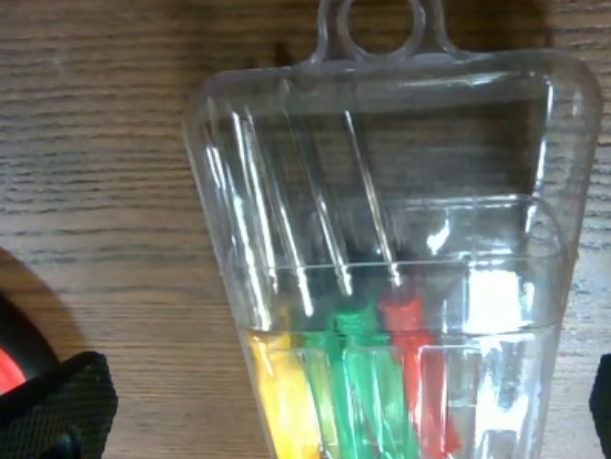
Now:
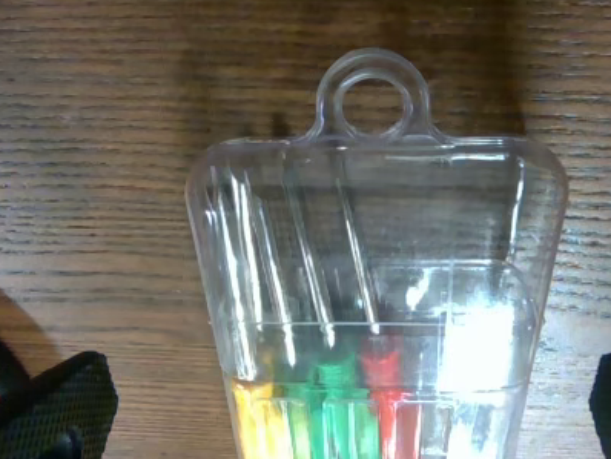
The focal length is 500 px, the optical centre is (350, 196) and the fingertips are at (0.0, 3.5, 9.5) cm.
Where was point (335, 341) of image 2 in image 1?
[353, 286]
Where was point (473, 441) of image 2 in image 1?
[504, 388]
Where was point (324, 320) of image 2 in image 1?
[339, 261]
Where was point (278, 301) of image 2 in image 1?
[289, 244]
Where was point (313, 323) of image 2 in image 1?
[328, 265]
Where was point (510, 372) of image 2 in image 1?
[542, 311]
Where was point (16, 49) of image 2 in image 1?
out of view
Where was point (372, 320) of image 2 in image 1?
[390, 259]
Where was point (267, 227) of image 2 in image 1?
[274, 168]
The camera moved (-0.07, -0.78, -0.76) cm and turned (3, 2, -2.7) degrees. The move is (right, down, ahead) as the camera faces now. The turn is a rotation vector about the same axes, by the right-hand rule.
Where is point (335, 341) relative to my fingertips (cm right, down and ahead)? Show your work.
Same point in image 1: (353, 286)
Lens distortion: small
Corrected for the turn = (353, 286) rotated by (-3, -2, 2.7) degrees = (331, 313)
Disparity in y = 313 - 341 = -28 px
Pixels from centre = 313 - 196 = 117 px
Depth = (focal length × move down - pixels from centre × move ahead) / disparity = (500 × (-0.78) - 117 × (-0.76)) / (-28) = (-390 - (-88.92)) / (-28) = -301.08 / (-28) = 10.8 cm
Right of the camera = (x - centre x) × depth / focal length = (335 - 350) × 10.8 / 500 = -0.3 cm
Down from the camera = (y - centre y) × depth / focal length = (341 - 196) × 10.8 / 500 = 3.1 cm
From the fingertips = (right, down, depth) - fingertips = (-0.3, 3.1, 10.8) - (0.0, 3.5, 9.5) = (-0.3, -0.4, 1.3) cm
Between the fingers? maybe
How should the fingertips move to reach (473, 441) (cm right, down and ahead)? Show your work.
Same point in image 1: (504, 388)
Lens distortion: small
Corrected for the turn = (504, 388) rotated by (-3, -2, 2.7) degrees = (478, 423)
Disparity in y = 423 - 441 = -18 px
Pixels from centre = 423 - 196 = 227 px
Depth = (focal length × move down - pixels from centre × move ahead) / disparity = (500 × (-0.78) - 227 × (-0.76)) / (-18) = (-390 - (-172.52)) / (-18) = -217.48 / (-18) = 12.1 cm
Right of the camera = (x - centre x) × depth / focal length = (473 - 350) × 12.1 / 500 = 3.0 cm
Down from the camera = (y - centre y) × depth / focal length = (441 - 196) × 12.1 / 500 = 5.9 cm
From the fingertips = (right, down, depth) - fingertips = (3.0, 5.9, 12.1) - (0.0, 3.5, 9.5) = (3.0, 2.4, 2.6) cm
Between the fingers? no
